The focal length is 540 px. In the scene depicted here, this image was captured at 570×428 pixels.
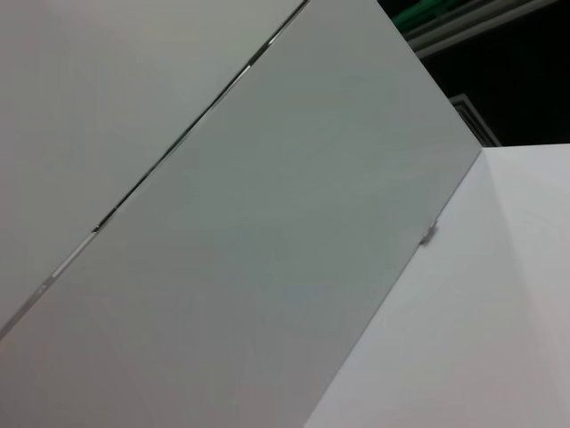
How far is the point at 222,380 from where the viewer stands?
702 millimetres

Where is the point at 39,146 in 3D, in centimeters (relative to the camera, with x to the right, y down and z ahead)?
(-28.2, -7.7, 61.0)

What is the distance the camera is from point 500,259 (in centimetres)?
79.1

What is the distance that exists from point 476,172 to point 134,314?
67.4 cm

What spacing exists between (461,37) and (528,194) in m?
2.001

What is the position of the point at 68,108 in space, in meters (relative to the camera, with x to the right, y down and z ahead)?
(-0.258, -0.124, 0.629)

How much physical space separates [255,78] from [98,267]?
33.7 cm

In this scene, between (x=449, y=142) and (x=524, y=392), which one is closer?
(x=524, y=392)

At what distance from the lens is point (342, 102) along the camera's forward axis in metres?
0.852

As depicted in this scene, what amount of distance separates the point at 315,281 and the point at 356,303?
3.48 inches

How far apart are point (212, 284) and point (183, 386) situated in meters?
0.129

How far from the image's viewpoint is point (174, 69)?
2.299 ft

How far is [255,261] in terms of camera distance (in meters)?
0.739

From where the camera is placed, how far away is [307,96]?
81.4cm

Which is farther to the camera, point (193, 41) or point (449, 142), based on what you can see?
point (449, 142)

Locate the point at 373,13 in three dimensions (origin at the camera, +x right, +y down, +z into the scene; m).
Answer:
(0.136, -0.333, 0.898)

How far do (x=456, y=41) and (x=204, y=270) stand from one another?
7.754 feet

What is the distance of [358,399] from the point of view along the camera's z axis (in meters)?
0.736

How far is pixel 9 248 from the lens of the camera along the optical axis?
0.588m

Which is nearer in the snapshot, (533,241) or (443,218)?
(533,241)

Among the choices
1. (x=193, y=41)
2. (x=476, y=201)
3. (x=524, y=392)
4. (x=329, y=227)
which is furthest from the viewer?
(x=476, y=201)

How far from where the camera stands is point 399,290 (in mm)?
871

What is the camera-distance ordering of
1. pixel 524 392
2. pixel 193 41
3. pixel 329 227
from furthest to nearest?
pixel 329 227
pixel 193 41
pixel 524 392
